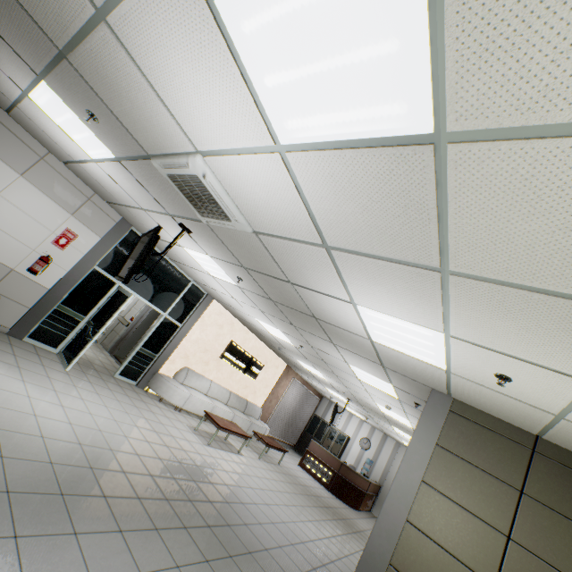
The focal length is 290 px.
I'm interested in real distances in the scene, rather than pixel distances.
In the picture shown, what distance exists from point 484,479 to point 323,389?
1016 cm

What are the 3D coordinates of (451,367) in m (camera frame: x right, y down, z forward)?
(1.90, 0.94, 3.28)

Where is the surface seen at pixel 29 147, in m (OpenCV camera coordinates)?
(-4.77, -2.59, 5.33)

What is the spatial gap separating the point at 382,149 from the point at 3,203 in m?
6.89

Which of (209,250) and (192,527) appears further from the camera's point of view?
(209,250)

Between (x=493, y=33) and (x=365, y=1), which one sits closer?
(x=493, y=33)

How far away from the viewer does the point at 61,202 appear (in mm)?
5871

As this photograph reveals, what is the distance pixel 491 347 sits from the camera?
246 centimetres

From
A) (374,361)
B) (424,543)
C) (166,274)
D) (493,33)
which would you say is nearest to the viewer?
(493,33)

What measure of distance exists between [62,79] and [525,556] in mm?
6853

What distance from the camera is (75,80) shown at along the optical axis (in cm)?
272

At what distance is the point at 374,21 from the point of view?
42.6 inches

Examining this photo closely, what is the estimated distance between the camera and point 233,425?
8.44m

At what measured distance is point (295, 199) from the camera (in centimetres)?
230

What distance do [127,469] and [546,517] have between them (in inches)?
204

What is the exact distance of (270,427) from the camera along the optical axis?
44.2 feet

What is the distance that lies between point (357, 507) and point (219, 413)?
712cm

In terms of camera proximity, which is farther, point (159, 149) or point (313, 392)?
point (313, 392)

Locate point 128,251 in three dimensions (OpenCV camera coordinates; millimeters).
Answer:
(-3913, -853, 7094)

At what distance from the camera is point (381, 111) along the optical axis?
4.40ft

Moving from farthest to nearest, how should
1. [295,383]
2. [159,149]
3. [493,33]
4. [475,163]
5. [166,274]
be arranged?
1. [295,383]
2. [166,274]
3. [159,149]
4. [475,163]
5. [493,33]

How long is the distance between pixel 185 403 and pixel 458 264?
8475mm

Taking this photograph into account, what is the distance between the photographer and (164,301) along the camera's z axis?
8148mm
